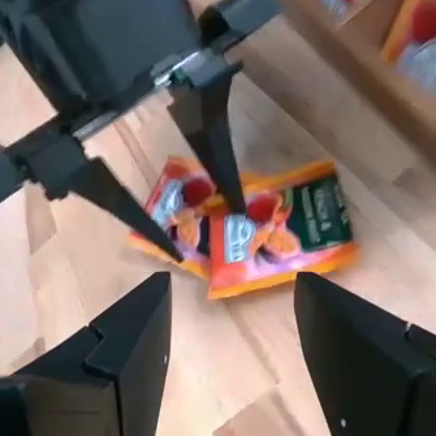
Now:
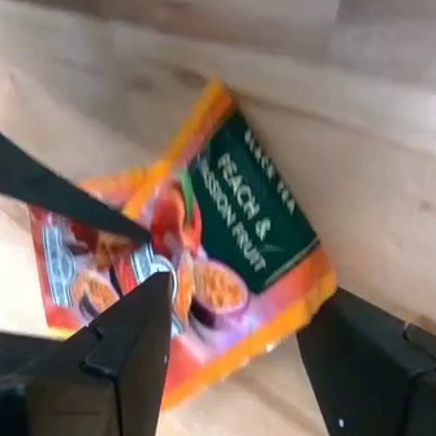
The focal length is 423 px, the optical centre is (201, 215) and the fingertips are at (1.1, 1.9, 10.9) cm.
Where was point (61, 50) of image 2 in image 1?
[253, 111]
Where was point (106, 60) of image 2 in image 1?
[273, 129]
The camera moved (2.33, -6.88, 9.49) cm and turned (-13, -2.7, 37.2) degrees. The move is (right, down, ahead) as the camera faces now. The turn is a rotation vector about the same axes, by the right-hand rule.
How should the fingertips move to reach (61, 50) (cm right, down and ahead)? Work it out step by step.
In image 1: (253, 111)
Lens distortion: small
Corrected for the turn = (253, 111) rotated by (13, 2.7, -37.2) degrees = (165, -11)
Shift in x = 165 − 61 = 104 px
Pixels from centre = 165 − 201 = -36 px
Depth = (focal length × move right − pixels from centre × move ahead) ÷ shift = (423 × 2.33 − (-36) × 9.49) ÷ 104 = (985.59 − (-341.64)) ÷ 104 = 1327.23 ÷ 104 = 12.8 cm
Right of the camera = (x − centre x) × depth ÷ focal length = (61 − 201) × 12.8 ÷ 423 = -4.2 cm
Down from the camera = (y − centre y) × depth ÷ focal length = (50 − 215) × 12.8 ÷ 423 = -5.0 cm
Offset = (right, down, depth) − fingertips = (-4.2, -5.0, 12.8) − (1.1, 1.9, 10.9) = (-5.3, -6.9, 1.9) cm
Between the fingers? no
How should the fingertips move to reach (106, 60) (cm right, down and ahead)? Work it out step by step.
In image 1: (273, 129)
Lens distortion: small
Corrected for the turn = (273, 129) rotated by (13, 2.7, -37.2) degrees = (194, -8)
Shift in x = 194 − 106 = 88 px
Pixels from centre = 194 − 201 = -7 px
Depth = (focal length × move right − pixels from centre × move ahead) ÷ shift = (423 × 2.33 − (-7) × 9.49) ÷ 88 = (985.59 − (-66.43)) ÷ 88 = 1052.02 ÷ 88 = 12.0 cm
Right of the camera = (x − centre x) × depth ÷ focal length = (106 − 201) × 12.0 ÷ 423 = -2.7 cm
Down from the camera = (y − centre y) × depth ÷ focal length = (60 − 215) × 12.0 ÷ 423 = -4.4 cm
Offset = (right, down, depth) − fingertips = (-2.7, -4.4, 12.0) − (1.1, 1.9, 10.9) = (-3.8, -6.3, 1.1) cm
Between the fingers? no
